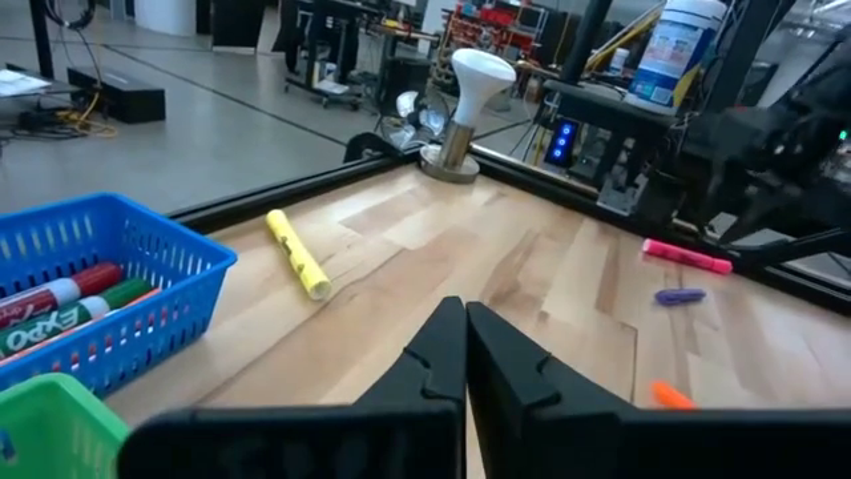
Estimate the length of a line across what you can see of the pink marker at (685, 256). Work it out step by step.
Real size ≈ 12.1 cm
Endpoints: (644, 245), (731, 269)
Apparent size = sqrt((731 - 644)^2 + (269 - 245)^2) = 90 px
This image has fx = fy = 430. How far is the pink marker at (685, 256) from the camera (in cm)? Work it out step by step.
Distance = focal length * real size / apparent size = 430 * 12.1 / 90 = 57.8 cm
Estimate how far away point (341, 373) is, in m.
0.27
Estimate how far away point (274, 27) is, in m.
4.71
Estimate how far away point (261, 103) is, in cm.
366.1
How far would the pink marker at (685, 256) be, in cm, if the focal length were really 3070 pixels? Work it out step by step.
Distance = focal length * real size / apparent size = 3070 * 12.1 / 90 = 412.7 cm
